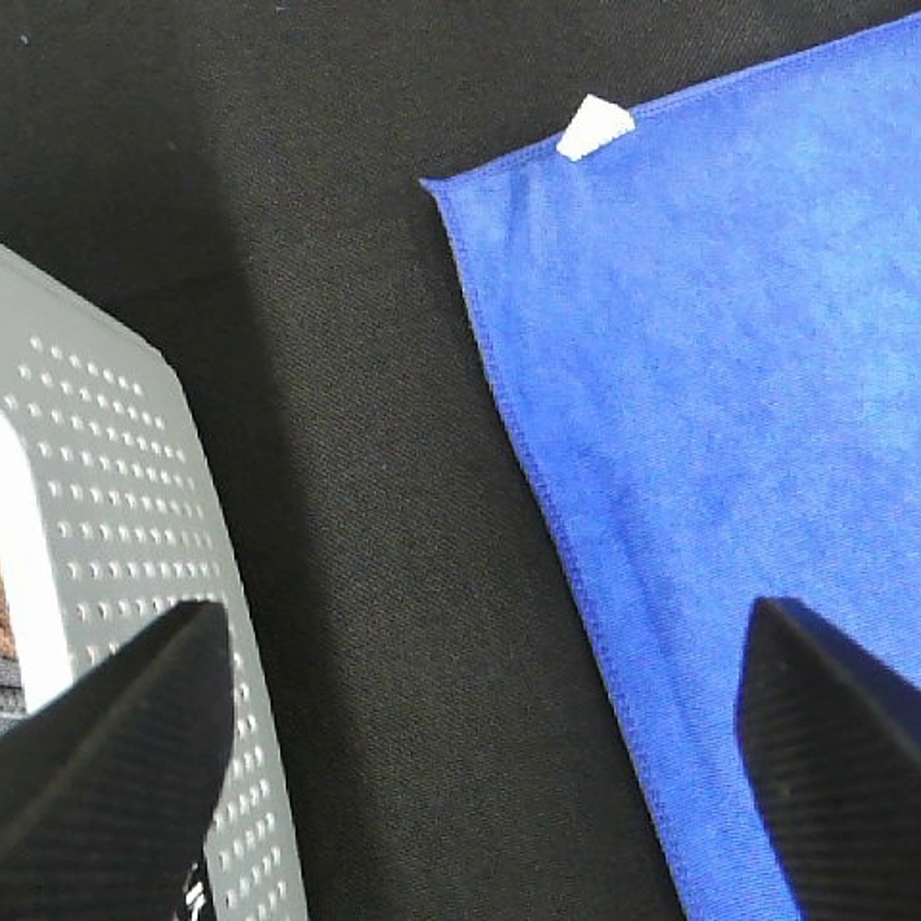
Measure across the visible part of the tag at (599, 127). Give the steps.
True size ≈ 2.5 cm
Edge pixels: (580, 159), (614, 104)
Apparent size = sqrt((614 - 580)^2 + (159 - 104)^2) = 65 px
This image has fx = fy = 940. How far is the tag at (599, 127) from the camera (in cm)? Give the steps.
Depth = focal length * true size / apparent size = 940 * 2.5 / 65 = 36.2 cm
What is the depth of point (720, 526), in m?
0.342
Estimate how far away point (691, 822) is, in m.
0.327
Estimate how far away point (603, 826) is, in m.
0.330
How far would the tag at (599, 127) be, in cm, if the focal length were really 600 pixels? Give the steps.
Depth = focal length * true size / apparent size = 600 * 2.5 / 65 = 23.1 cm
